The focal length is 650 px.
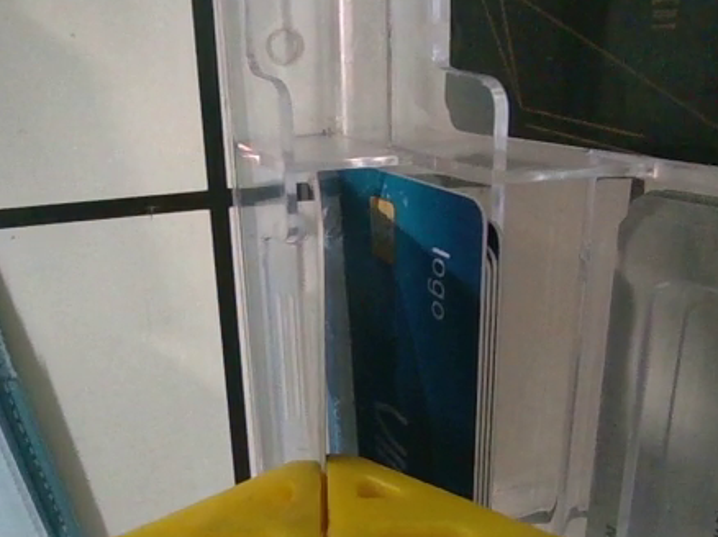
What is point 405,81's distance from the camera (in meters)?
0.133

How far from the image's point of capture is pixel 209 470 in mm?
150

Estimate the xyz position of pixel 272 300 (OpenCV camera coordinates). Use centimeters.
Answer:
(-1.9, 0.7, 14.1)

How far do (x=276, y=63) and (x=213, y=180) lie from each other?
0.026 meters

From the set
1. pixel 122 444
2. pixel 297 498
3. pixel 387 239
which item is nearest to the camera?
pixel 297 498

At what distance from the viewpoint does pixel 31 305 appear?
0.126 metres

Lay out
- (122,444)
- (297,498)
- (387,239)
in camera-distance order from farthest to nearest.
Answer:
(122,444) → (387,239) → (297,498)

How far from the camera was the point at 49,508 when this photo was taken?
0.451 feet

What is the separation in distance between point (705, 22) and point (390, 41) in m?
0.067

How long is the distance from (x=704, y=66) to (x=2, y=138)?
4.43 inches

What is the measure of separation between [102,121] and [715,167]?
0.101 metres

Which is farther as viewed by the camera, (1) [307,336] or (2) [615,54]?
(1) [307,336]

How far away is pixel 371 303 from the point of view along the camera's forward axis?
4.77 inches

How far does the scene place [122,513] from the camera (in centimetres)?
14.7

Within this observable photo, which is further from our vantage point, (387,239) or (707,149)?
(387,239)

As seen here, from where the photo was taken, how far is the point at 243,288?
0.138 m

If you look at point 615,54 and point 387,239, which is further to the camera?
point 387,239

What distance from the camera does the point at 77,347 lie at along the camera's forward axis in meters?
0.132

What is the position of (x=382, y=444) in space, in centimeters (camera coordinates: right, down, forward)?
(0.4, 3.4, 12.7)

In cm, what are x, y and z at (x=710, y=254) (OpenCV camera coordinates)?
(5.0, -0.2, 9.5)

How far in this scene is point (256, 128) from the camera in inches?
5.03

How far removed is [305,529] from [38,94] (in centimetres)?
9.2
